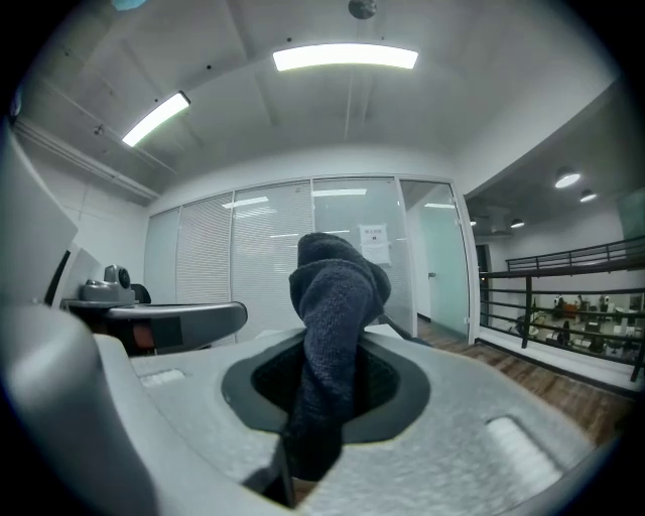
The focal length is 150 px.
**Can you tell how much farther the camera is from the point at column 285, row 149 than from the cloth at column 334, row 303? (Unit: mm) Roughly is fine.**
Approx. 1885 millimeters.

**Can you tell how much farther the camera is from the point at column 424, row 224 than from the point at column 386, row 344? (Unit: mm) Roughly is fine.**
Approx. 2297 millimeters.

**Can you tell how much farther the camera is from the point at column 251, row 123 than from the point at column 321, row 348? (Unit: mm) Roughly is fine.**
Approx. 1944 millimeters.

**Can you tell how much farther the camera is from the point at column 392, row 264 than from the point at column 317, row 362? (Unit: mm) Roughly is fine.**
Approx. 1624 millimeters.

